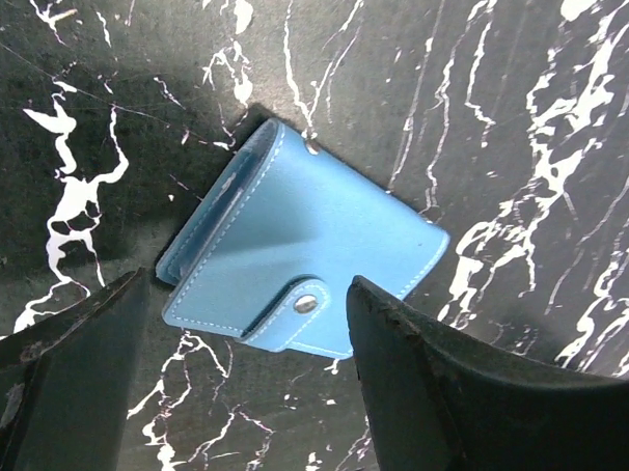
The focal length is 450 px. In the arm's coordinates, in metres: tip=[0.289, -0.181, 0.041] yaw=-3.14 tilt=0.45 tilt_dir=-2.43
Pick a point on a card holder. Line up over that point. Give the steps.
Card holder: pixel (294, 226)
Where the gripper would land: (233, 259)
Error right in the image ~ 0.023 m
Error up in the image ~ 0.009 m
Image right, in the arm's axes = (cos(yaw), sin(yaw)) = (cos(-3.14), sin(-3.14)) = (-1.000, -0.002)
Image up, in the arm's axes = (-sin(yaw), cos(yaw)) = (0.002, -1.000)
Move = error right * image right + error up * image up = 0.023 * (-1.000, -0.002) + 0.009 * (0.002, -1.000) = (-0.023, -0.009) m
Goal = tip + move = (0.289, -0.181) + (-0.023, -0.009) = (0.266, -0.190) m
Length of the move = sqrt((-0.023)**2 + (-0.009)**2) = 0.025 m
Lined up before the move (within 0.02 m)? 0.025 >= 0.02, so no
